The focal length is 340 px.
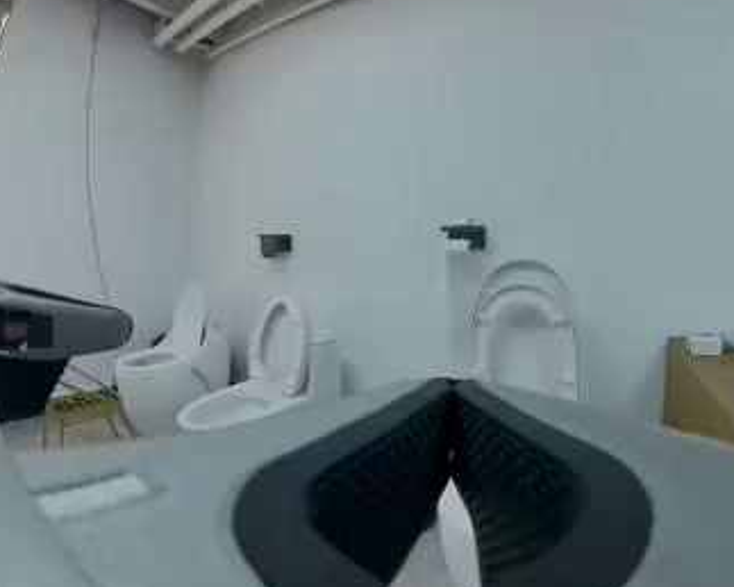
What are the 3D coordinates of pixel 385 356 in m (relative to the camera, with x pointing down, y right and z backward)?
(0.299, 0.081, -1.694)

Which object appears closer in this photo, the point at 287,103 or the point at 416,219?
the point at 416,219

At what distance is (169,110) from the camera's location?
2.308 meters

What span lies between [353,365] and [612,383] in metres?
1.201

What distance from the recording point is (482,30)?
1.163 m

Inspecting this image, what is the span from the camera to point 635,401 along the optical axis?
3.499 ft

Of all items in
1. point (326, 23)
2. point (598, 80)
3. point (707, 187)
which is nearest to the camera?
point (707, 187)

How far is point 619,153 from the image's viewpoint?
953 mm

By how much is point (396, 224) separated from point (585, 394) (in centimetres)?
107.8

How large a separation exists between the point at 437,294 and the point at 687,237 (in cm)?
102.4

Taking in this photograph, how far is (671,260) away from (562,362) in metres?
0.565

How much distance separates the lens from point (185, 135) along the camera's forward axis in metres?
2.454

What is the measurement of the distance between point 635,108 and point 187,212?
2.904m

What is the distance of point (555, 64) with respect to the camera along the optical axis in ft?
3.345

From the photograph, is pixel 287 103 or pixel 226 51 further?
pixel 226 51

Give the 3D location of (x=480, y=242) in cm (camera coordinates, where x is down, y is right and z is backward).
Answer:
(-19.5, 44.4, -130.5)

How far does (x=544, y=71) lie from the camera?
3.448 ft

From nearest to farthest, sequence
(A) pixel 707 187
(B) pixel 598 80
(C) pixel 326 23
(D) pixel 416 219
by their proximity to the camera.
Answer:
(A) pixel 707 187 < (B) pixel 598 80 < (D) pixel 416 219 < (C) pixel 326 23

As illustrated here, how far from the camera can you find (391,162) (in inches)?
59.87

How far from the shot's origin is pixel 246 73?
211.2 centimetres

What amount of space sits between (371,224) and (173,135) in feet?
6.119

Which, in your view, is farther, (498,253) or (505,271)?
(498,253)

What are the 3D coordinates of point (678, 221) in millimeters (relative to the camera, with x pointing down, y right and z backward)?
(-205, 1073, -874)
